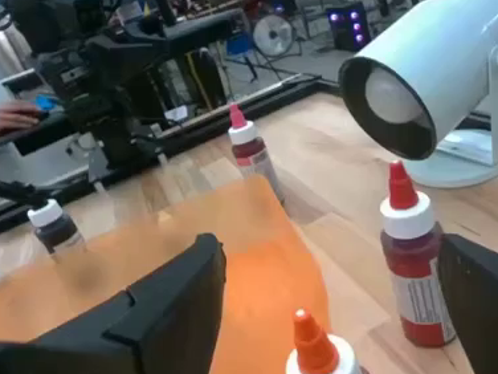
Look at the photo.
Moving leftward in the image from the red-filled food coloring bottle located at (250, 153), is the gripper heading toward or away from the red bottle located at (412, 234)?
Answer:
Away from.
Splitting the image with a vertical line between the white cap located at (47, 214) and the red bottle located at (412, 234), is the red bottle located at (412, 234) in the right or left part?
Answer:
Right.
Sweeping across the image from its right edge, which of the red-filled food coloring bottle located at (250, 153) or the white cap located at (47, 214) would the gripper draw level with first?
Answer:
The red-filled food coloring bottle.
If the robot collected items in top-down order as shown in the photo, which of the red-filled food coloring bottle located at (250, 153) or the red bottle located at (412, 234) would be collected earlier?
Answer:
The red-filled food coloring bottle.
